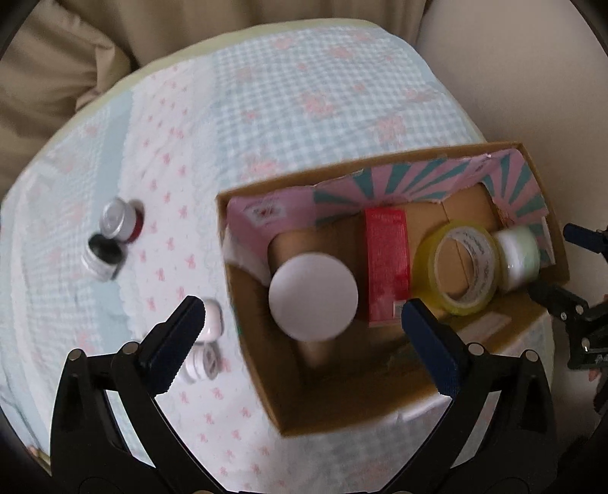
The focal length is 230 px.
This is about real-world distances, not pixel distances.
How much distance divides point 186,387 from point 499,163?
1.448ft

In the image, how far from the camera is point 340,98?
288 millimetres

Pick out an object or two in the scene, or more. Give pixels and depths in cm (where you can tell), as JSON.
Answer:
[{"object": "pale green jar", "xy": [516, 254]}, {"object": "cardboard box", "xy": [547, 227]}, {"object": "white cap", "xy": [313, 296], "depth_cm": 16.8}, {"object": "yellow tape roll", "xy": [461, 266], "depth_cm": 22.3}, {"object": "red carton", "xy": [387, 262], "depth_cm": 18.9}]

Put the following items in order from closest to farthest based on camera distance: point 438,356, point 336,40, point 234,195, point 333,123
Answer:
1. point 438,356
2. point 234,195
3. point 333,123
4. point 336,40

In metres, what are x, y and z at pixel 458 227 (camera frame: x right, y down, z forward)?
(0.154, -0.006, 0.197)

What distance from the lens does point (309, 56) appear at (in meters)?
0.320

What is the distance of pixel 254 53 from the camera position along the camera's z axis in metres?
0.328

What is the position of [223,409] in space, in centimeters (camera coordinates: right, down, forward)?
(-8.9, 19.5, 19.2)

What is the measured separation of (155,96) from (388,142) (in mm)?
405

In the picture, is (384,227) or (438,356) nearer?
(438,356)

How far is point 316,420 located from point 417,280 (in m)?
0.157

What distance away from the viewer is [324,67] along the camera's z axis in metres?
0.310

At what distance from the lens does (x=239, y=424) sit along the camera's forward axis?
0.186 meters

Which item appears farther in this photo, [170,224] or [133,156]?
[133,156]

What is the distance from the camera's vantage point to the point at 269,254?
0.759 ft

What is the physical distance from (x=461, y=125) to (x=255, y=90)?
31.9 cm

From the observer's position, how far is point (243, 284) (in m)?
0.149

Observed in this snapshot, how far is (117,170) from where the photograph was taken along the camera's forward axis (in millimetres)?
275
